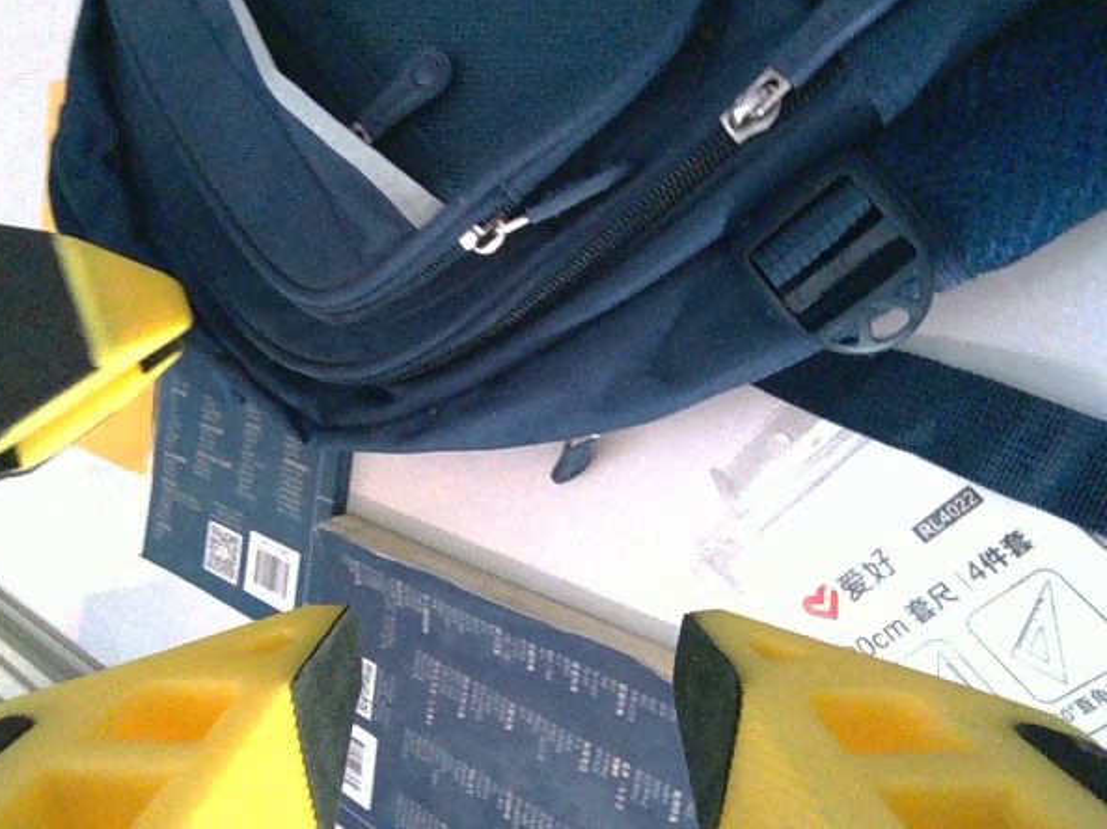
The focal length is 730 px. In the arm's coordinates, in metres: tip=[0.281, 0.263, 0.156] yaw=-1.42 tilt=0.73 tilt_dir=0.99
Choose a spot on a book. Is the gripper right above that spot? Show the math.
Book: at (492, 746)
Going straight down, the gripper lands at: (785, 501)
Gap right in the picture ≈ -0.097 m
Gap up in the picture ≈ -0.094 m
Picture right, in the arm's axes = (cos(yaw), sin(yaw)) = (cos(-1.42), sin(-1.42)) = (0.150, -0.989)
Picture up, in the arm's axes = (-sin(yaw), cos(yaw)) = (0.989, 0.150)
Move = gap right × picture right + gap up × picture up = -0.097 × (0.150, -0.989) + (-0.094) × (0.989, 0.150) = (-0.108, 0.082) m
New position = tip + move = (0.281, 0.263) + (-0.108, 0.082) = (0.173, 0.345) m
Length of the move = √((-0.108)² + 0.082²) = 0.136 m
Lined up (within 0.02 m)? 0.136 ≥ 0.02, so no
